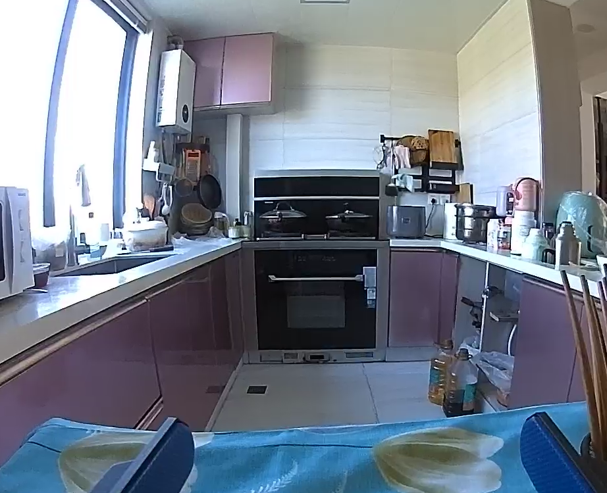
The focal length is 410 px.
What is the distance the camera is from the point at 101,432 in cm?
36.7

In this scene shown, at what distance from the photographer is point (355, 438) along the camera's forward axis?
365 mm

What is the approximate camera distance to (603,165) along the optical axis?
9.761 ft

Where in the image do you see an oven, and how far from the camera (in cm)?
(316, 301), 252.1 cm

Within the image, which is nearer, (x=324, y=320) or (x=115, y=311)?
(x=115, y=311)

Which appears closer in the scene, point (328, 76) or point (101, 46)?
point (101, 46)

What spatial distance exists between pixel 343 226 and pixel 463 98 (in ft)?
4.616

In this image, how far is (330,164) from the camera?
9.822 ft

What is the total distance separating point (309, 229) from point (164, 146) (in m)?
1.133

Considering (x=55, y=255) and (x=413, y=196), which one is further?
(x=413, y=196)

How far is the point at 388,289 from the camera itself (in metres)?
2.489

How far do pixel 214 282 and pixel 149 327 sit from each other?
35.55 inches

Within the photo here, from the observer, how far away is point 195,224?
2786 millimetres

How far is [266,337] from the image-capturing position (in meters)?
2.543

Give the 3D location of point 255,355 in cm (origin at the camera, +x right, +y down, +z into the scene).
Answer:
(-31.8, 69.5, 255.4)

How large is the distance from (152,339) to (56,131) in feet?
3.842

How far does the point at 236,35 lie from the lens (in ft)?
8.801

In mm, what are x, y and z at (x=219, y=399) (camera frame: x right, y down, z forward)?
(-431, 739, 1877)
